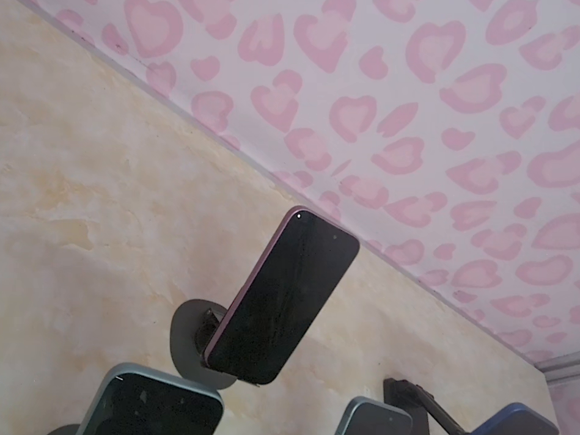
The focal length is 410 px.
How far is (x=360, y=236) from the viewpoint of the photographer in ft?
2.266

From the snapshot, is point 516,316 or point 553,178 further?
point 516,316

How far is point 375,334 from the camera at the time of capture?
1.875ft

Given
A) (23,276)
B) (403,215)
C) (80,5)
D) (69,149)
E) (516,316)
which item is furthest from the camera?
(516,316)

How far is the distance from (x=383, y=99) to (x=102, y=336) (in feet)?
1.342

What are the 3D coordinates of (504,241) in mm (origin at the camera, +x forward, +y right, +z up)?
(674, 313, -36)

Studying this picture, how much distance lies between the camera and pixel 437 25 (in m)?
0.473

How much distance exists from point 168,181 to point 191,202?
3.4cm

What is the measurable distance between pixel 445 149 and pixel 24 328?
0.519 metres

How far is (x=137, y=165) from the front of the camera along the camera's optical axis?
1.433 feet

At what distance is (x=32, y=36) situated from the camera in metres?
0.422

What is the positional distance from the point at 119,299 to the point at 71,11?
0.350 m

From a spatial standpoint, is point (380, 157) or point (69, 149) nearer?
point (69, 149)

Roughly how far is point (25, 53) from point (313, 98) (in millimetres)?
337

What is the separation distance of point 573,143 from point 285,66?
356 mm

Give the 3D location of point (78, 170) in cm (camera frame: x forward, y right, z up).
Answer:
(38.4, -21.3, 4.5)

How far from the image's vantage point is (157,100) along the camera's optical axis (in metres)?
0.508

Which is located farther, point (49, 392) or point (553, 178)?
point (553, 178)

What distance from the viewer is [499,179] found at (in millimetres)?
599

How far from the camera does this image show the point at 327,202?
25.57 inches

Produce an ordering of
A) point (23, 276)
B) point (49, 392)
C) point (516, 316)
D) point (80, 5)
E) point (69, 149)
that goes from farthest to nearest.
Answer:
point (516, 316) > point (80, 5) > point (69, 149) > point (23, 276) > point (49, 392)

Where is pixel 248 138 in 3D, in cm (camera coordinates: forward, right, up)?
(58.3, -6.3, 10.3)

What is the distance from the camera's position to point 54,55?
430 mm
